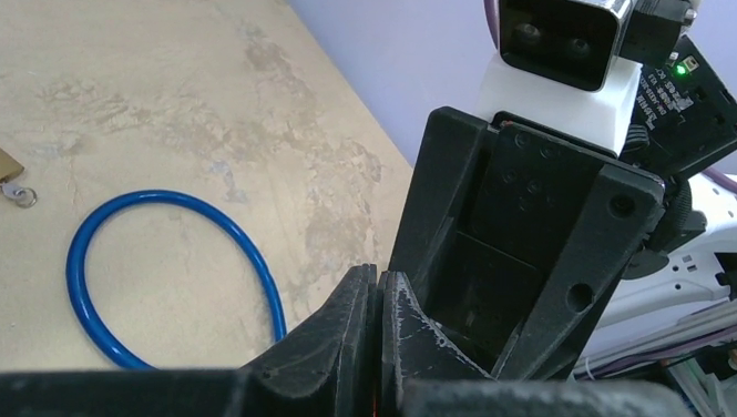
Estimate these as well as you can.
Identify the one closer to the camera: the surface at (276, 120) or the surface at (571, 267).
Looking at the surface at (276, 120) and the surface at (571, 267), what sits nearer the lens is the surface at (571, 267).
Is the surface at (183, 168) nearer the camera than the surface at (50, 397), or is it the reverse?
The surface at (183, 168) and the surface at (50, 397) differ in depth, and the closer of them is the surface at (50, 397).
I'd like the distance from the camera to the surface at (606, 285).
The surface at (606, 285) is at a depth of 153 mm.
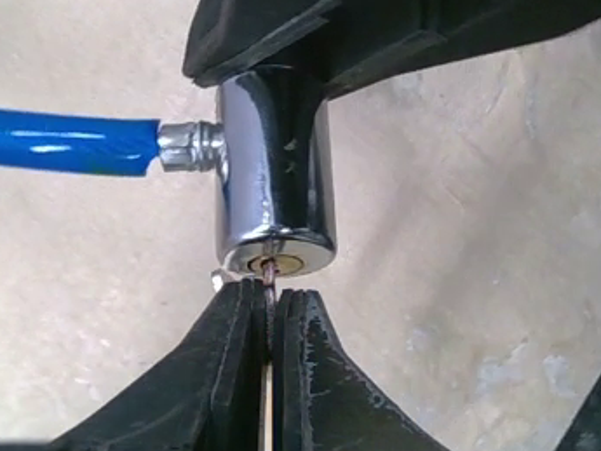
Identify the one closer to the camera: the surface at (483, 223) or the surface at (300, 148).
Looking at the surface at (483, 223) and the surface at (300, 148), what sits nearer the lens is the surface at (300, 148).
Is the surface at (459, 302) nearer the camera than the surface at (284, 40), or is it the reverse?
The surface at (459, 302) and the surface at (284, 40) differ in depth, and the closer of them is the surface at (284, 40).
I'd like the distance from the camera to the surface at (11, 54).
The surface at (11, 54) is at a depth of 294 mm.
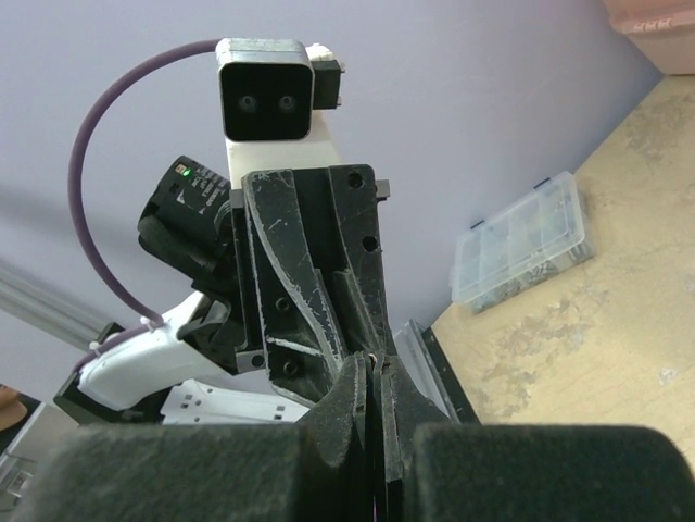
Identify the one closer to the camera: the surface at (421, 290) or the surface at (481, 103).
Looking at the surface at (421, 290) and the surface at (481, 103), what sits nearer the lens is the surface at (481, 103).
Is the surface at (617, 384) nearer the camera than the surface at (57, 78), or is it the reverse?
The surface at (617, 384) and the surface at (57, 78) differ in depth, and the closer of them is the surface at (617, 384).
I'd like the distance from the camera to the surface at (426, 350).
The surface at (426, 350) is at a depth of 712 mm.
